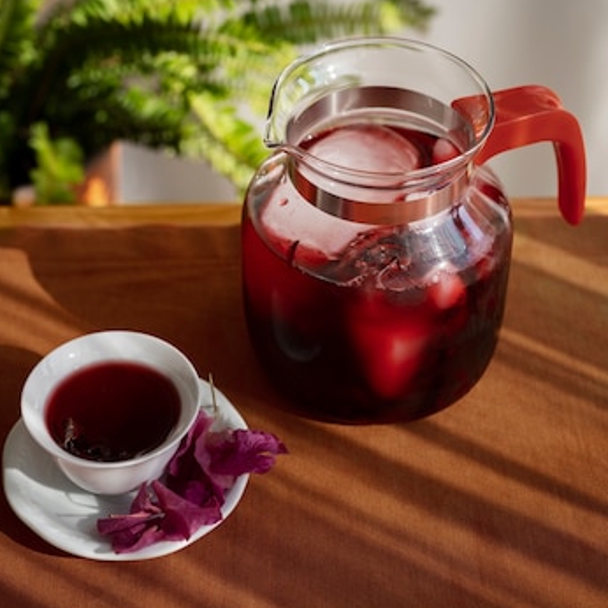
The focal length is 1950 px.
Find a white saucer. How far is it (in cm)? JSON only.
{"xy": [83, 506], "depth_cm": 92.0}
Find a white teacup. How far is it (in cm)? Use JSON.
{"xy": [99, 394], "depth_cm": 94.4}
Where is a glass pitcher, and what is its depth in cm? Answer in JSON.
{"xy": [387, 227], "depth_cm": 91.4}
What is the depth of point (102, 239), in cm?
107.8
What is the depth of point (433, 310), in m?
0.904
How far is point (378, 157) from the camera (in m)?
0.952
